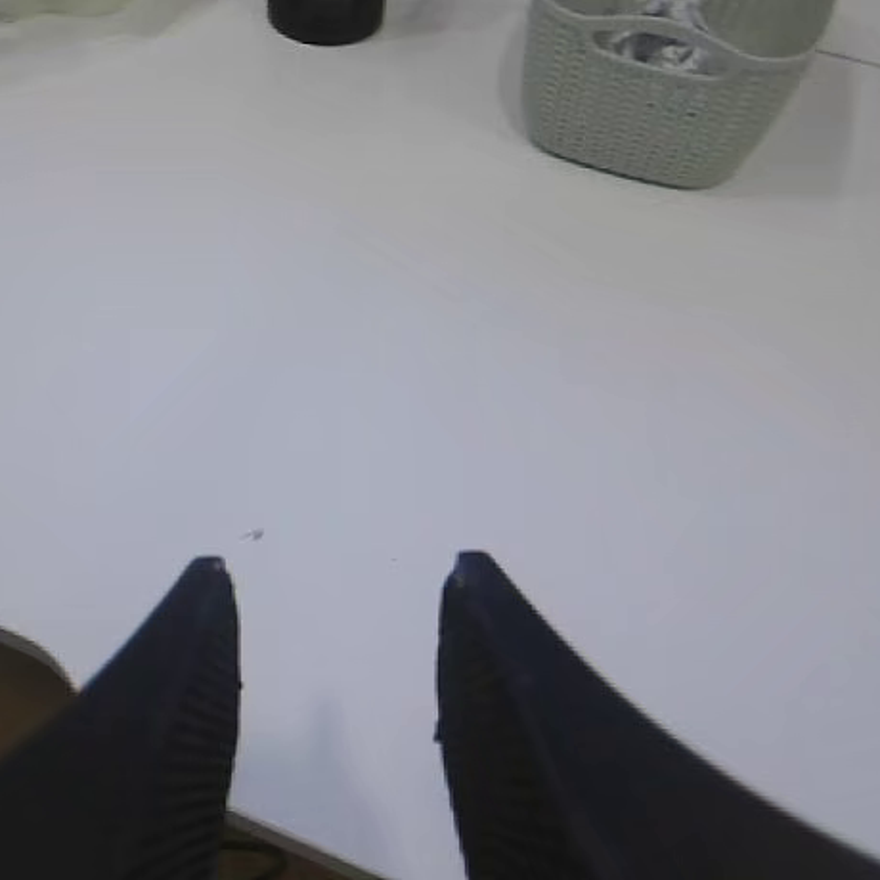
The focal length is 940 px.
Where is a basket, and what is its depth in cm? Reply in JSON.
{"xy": [664, 77], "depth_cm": 47.8}
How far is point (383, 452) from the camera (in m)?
0.41
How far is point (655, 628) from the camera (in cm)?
36.0
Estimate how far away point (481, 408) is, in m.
0.42
